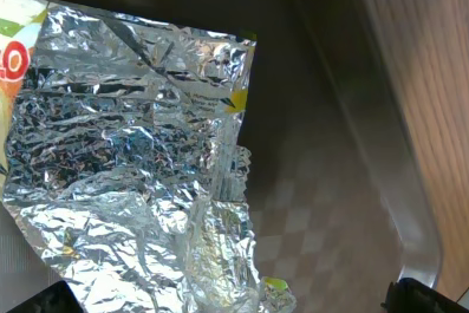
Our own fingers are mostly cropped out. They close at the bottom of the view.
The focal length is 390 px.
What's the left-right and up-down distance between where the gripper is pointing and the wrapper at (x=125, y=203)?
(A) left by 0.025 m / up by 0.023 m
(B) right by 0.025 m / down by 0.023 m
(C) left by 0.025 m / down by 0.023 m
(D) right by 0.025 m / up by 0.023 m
(A)
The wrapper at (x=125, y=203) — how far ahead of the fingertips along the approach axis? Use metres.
0.008 m
